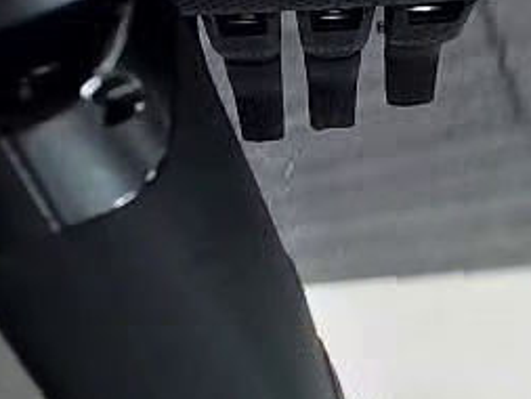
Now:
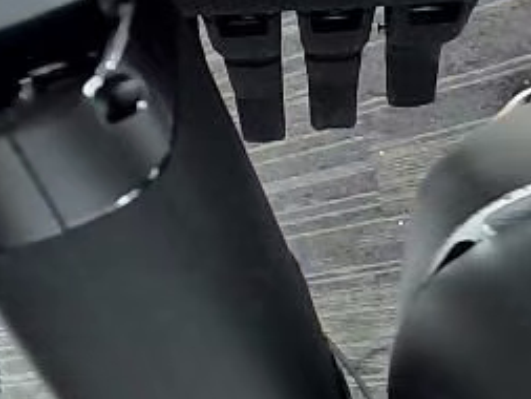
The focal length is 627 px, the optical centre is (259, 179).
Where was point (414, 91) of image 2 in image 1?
on the gripper
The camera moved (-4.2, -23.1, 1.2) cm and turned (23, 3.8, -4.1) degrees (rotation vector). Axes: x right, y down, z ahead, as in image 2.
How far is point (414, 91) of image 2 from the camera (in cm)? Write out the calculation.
Match in image 1: it moves with the camera, so can't triangulate
Depth ≈ 14.2 cm
